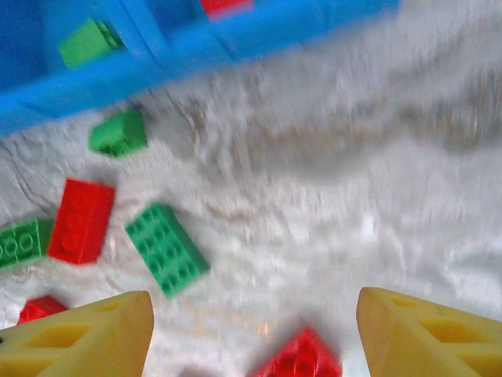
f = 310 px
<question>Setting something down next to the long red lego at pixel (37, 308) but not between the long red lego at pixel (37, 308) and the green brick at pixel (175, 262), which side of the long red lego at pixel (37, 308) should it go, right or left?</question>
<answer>left</answer>
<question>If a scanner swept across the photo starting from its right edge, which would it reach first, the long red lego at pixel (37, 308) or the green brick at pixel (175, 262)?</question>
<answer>the green brick</answer>
